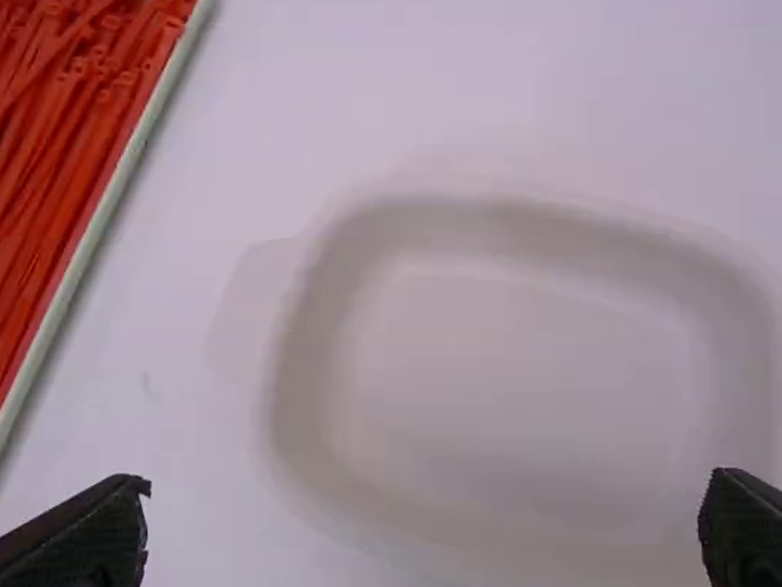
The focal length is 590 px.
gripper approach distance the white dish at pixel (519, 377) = 13.7 cm
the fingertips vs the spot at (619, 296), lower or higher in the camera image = lower
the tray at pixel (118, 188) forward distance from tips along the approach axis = 22.3 cm
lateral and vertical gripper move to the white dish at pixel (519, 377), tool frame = 3.9 cm to the right, 6.8 cm down
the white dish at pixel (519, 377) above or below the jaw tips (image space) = above
